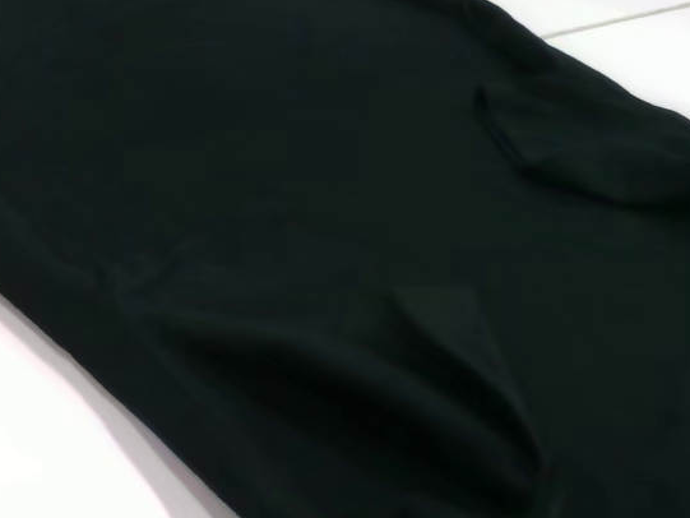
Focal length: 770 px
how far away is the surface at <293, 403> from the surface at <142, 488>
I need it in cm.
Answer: 5.6 centimetres
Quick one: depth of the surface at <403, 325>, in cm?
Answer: 30.5 centimetres
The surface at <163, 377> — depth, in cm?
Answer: 26.8 centimetres
